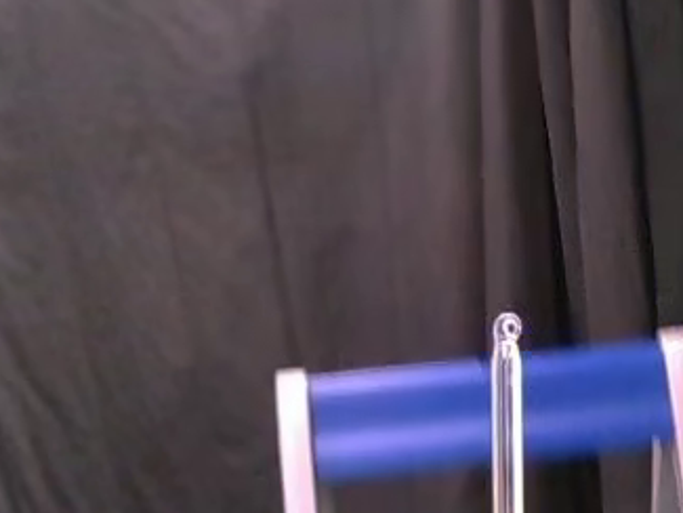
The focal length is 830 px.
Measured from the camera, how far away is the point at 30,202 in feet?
4.732

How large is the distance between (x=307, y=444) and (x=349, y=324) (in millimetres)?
711

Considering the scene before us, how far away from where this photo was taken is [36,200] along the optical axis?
1.438 metres

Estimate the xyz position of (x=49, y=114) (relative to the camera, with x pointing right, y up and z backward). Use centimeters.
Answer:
(-46.4, 22.8, -141.2)

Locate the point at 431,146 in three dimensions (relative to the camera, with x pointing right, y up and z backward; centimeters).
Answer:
(13.1, 15.8, -118.5)

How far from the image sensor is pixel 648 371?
567 mm

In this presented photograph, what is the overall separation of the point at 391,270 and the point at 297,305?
0.165 m

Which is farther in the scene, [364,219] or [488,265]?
[364,219]

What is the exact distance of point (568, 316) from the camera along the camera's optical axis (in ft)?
3.532

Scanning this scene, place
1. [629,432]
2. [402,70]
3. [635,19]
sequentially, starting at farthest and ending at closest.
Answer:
[402,70] > [635,19] > [629,432]

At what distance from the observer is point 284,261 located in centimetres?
131.5

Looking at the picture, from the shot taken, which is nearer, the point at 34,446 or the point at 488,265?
the point at 488,265

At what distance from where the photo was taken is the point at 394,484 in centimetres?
121.5

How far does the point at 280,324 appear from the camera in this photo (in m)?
1.328

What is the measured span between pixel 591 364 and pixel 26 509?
4.074 ft

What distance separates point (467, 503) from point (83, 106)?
865 mm

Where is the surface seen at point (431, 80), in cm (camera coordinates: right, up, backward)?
(13.0, 24.9, -117.6)

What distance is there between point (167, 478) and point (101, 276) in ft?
1.154

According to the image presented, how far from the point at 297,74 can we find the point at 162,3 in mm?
244

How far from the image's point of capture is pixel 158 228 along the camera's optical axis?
1.376 m

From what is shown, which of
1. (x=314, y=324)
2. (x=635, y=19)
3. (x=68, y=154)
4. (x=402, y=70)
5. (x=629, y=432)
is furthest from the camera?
(x=68, y=154)

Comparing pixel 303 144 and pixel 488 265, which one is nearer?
pixel 488 265

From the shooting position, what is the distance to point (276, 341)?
1333mm
